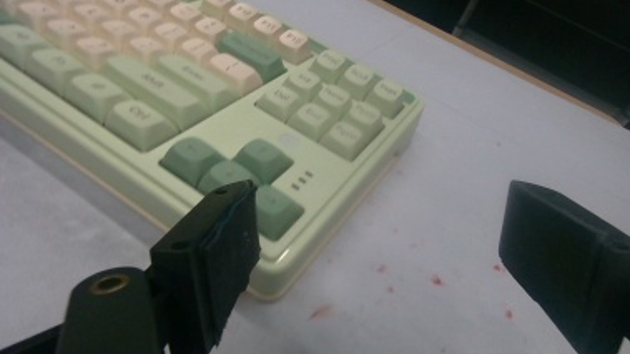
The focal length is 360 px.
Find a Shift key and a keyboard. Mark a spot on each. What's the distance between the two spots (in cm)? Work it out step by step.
Shift key: pixel (145, 83), depth ≈ 15.6 cm
Keyboard: pixel (187, 97), depth ≈ 15.7 cm
Difference in the image plane ≈ 1.9 cm
Depth difference = 15.7 − 15.6 = 0.1 cm
Straight-line distance = √(difference in the image plane² + depth difference²) = √(1.9² + 0.1²) = 1.9 cm
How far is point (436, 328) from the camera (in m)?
0.152
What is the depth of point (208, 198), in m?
0.085
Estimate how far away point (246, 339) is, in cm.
12.6
